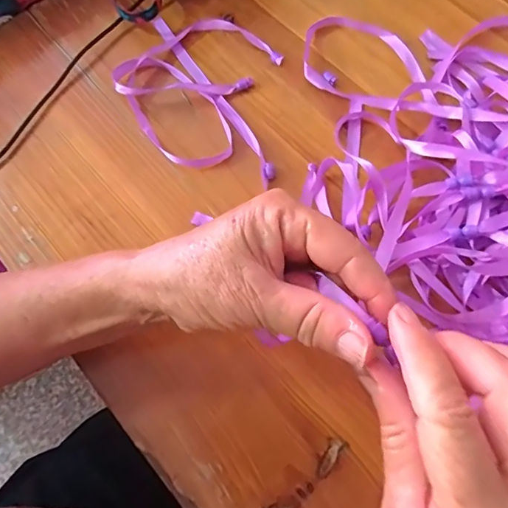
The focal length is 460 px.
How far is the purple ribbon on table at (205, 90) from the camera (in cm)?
38.5
